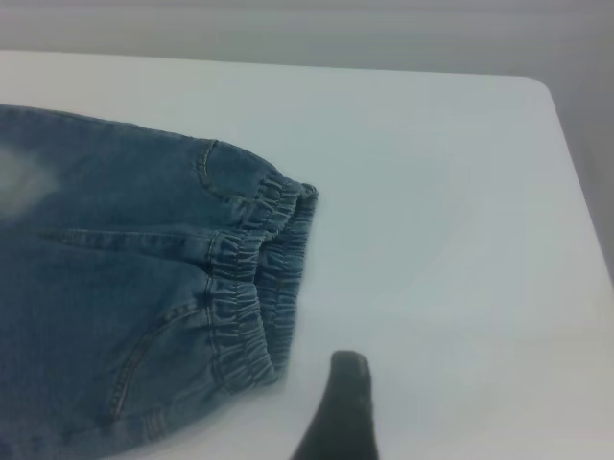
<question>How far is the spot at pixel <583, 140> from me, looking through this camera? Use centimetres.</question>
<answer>about 74.1 centimetres</answer>
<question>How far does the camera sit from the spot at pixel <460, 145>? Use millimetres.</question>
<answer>about 652 millimetres</answer>
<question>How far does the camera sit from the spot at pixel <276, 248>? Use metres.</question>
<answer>about 0.528 metres</answer>
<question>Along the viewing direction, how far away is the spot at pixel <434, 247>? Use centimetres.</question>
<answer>about 55.8 centimetres</answer>
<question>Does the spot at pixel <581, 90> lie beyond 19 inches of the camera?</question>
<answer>yes</answer>
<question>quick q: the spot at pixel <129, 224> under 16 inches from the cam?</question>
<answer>no</answer>
